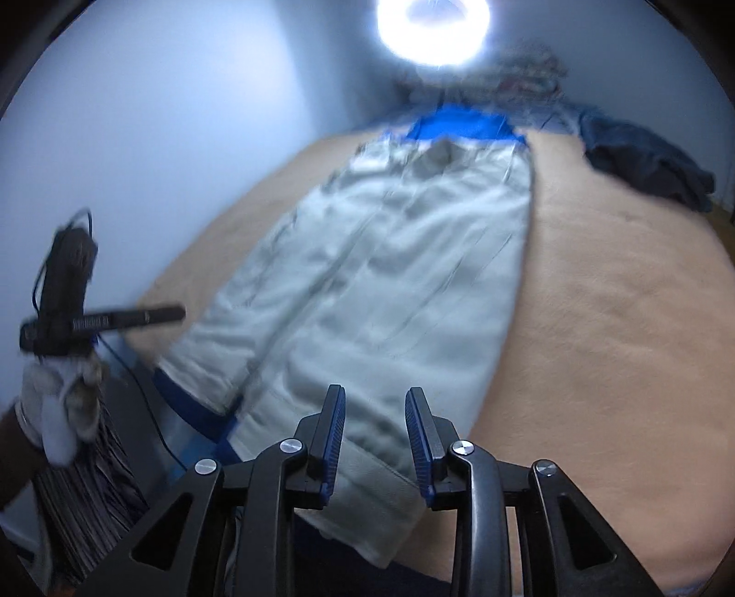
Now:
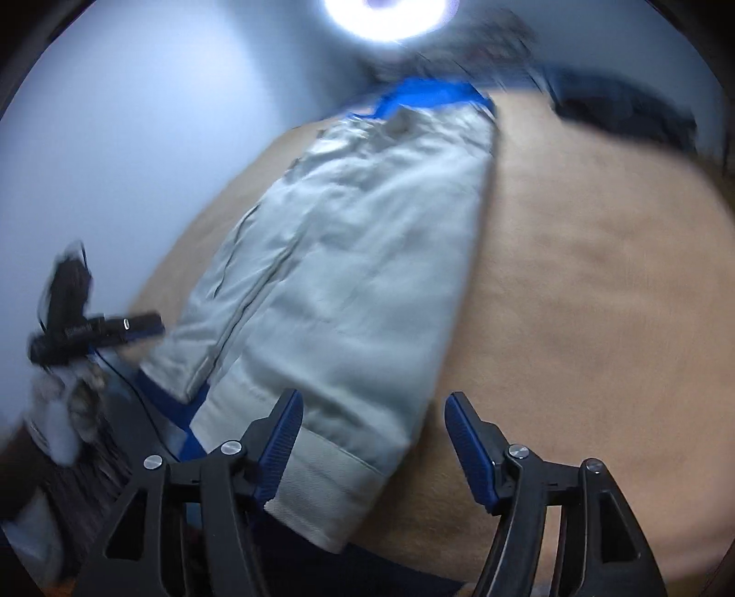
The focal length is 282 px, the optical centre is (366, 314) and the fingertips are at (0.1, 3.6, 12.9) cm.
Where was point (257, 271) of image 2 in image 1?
[298, 284]
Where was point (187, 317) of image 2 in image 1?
[215, 317]
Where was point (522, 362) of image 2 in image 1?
[551, 400]
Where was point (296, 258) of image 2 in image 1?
[342, 278]
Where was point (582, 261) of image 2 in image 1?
[606, 312]
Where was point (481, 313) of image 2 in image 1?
[519, 354]
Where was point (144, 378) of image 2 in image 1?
[166, 380]
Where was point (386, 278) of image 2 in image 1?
[437, 310]
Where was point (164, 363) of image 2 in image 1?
[192, 369]
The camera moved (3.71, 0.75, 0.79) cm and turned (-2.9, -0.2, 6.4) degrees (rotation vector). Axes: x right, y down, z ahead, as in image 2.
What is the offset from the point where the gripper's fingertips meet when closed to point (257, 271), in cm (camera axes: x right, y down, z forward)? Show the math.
In image 1: (298, 284)
Lens distortion: too large to triangulate
Estimated depth: about 25.2 cm
Right of the camera: about -10.4 cm
Down from the camera: about -4.1 cm
From the fingertips = (right, down, depth) - fingertips = (-10.4, -4.1, 25.2) - (0.1, 3.6, 12.9) = (-10.5, -7.7, 12.3) cm
Is that point where the fingertips would close? no
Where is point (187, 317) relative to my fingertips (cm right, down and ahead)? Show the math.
In image 1: (215, 317)
Lens distortion: too large to triangulate
Estimated depth: about 26.6 cm
Right of the camera: about -19.8 cm
Down from the camera: about 0.3 cm
From the fingertips = (right, down, depth) - fingertips = (-19.8, 0.3, 26.6) - (0.1, 3.6, 12.9) = (-19.9, -3.3, 13.7) cm
Is that point where the fingertips would close? no
